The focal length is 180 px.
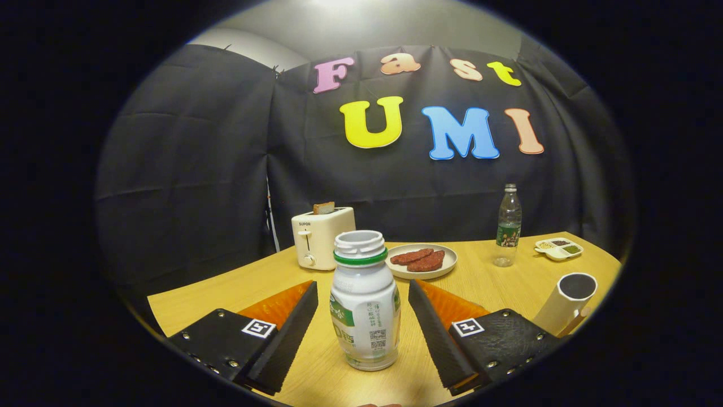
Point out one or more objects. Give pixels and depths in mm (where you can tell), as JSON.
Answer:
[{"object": "cream toaster", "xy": [320, 237], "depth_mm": 406}, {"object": "wooden table", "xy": [237, 288], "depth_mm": 299}, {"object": "white cup", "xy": [567, 302]}, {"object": "small white juice bottle", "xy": [366, 302], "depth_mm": 103}, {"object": "plate", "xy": [422, 260], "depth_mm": 390}, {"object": "clear water bottle", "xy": [508, 226]}]

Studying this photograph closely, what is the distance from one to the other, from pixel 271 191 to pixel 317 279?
67.5 cm

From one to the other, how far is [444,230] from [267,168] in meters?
0.89

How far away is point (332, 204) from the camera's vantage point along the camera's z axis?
0.55m

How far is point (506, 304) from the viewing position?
7.83 inches

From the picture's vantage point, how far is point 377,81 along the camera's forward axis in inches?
28.46

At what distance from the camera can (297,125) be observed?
0.79m

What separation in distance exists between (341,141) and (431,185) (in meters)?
0.45

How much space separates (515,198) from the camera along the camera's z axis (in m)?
0.31

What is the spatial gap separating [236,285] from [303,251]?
0.649 feet

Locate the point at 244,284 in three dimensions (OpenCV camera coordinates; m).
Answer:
(-0.276, 0.192, 0.321)

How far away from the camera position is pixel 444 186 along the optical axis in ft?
2.25

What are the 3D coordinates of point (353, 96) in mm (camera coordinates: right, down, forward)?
(-66, -653, 756)

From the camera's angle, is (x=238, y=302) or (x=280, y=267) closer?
(x=238, y=302)

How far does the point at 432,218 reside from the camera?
706 mm

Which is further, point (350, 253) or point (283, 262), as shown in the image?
point (283, 262)

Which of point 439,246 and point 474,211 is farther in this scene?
point 474,211

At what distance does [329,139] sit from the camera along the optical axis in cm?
78.8
